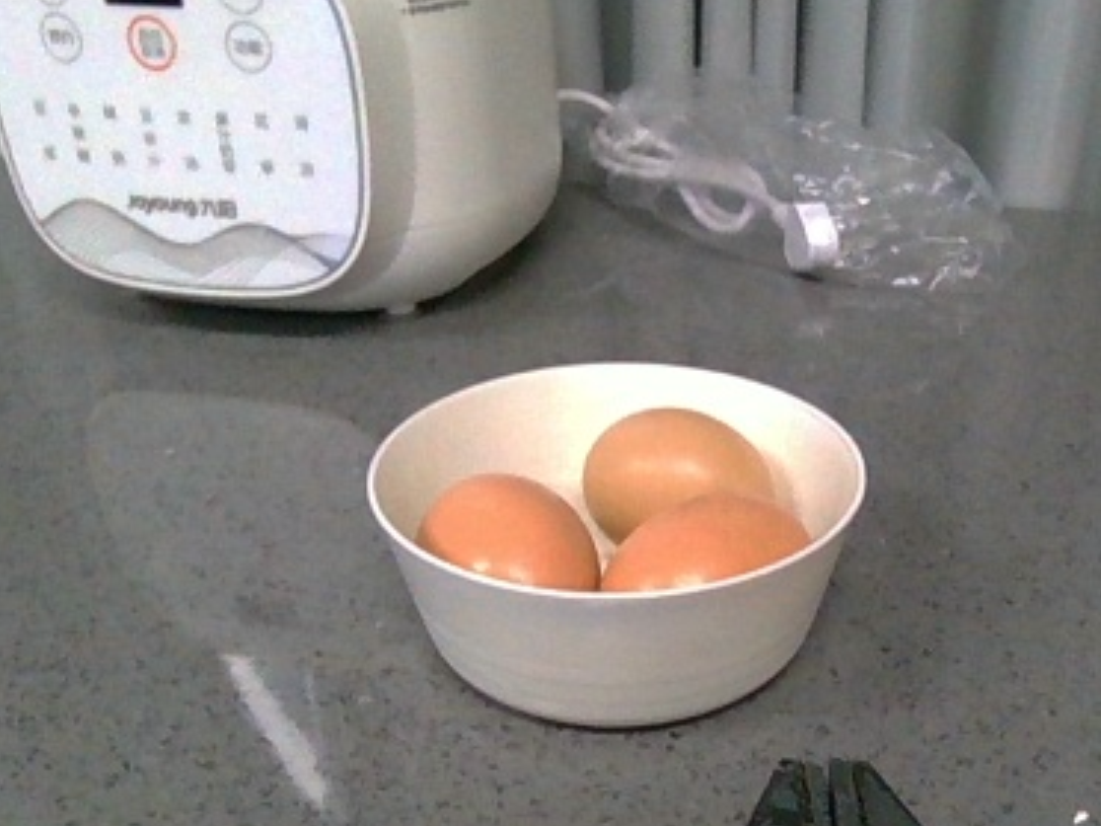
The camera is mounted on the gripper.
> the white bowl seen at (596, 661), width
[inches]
4 in
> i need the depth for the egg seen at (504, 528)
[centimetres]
27 cm
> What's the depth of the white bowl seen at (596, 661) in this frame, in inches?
10 in
